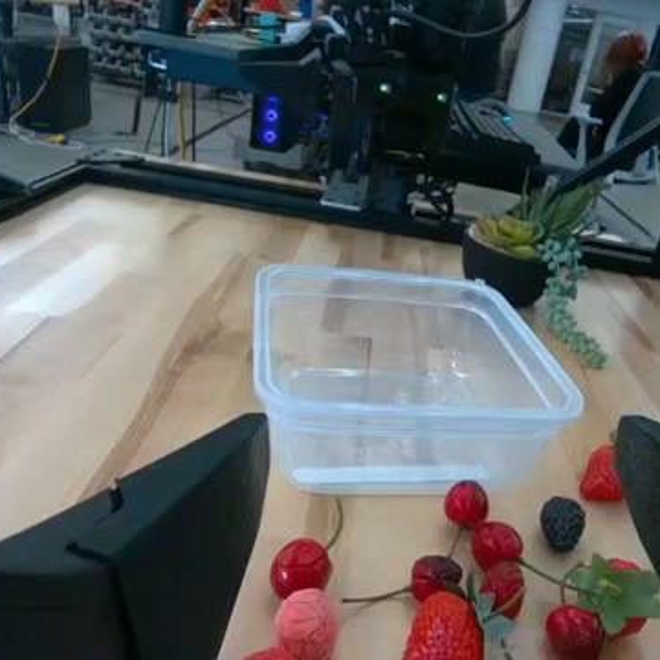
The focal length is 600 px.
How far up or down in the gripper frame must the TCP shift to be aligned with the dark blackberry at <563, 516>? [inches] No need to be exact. 5 in down
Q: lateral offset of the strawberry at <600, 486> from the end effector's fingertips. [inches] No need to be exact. 4 in right
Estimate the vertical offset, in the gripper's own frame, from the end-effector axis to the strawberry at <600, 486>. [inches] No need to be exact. 6 in down
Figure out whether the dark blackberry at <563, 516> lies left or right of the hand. right
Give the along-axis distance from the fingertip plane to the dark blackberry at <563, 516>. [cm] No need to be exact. 16 cm
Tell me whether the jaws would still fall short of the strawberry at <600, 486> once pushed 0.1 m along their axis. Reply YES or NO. YES
